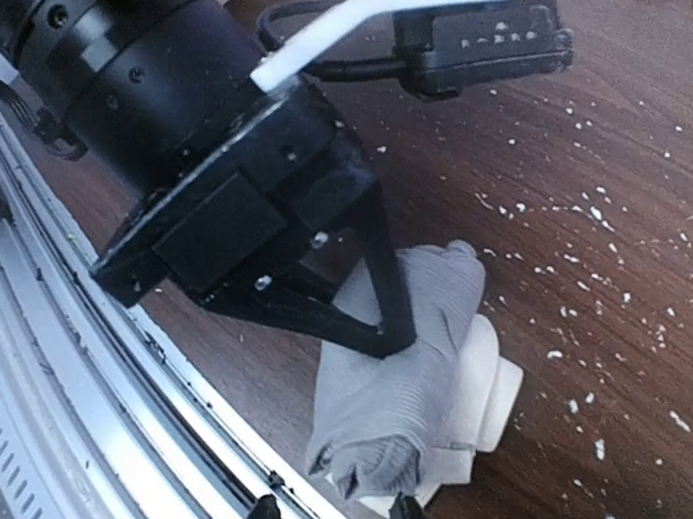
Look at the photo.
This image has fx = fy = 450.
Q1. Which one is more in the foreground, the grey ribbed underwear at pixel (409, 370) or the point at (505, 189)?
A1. The grey ribbed underwear at pixel (409, 370)

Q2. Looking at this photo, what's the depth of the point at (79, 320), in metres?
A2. ~0.246 m

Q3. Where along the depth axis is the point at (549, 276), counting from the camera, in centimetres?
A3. ~19.6 cm

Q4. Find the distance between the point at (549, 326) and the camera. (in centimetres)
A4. ~18.6 cm

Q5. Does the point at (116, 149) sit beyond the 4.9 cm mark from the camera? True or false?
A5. True

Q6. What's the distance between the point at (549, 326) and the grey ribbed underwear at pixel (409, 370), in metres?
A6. ~0.077 m

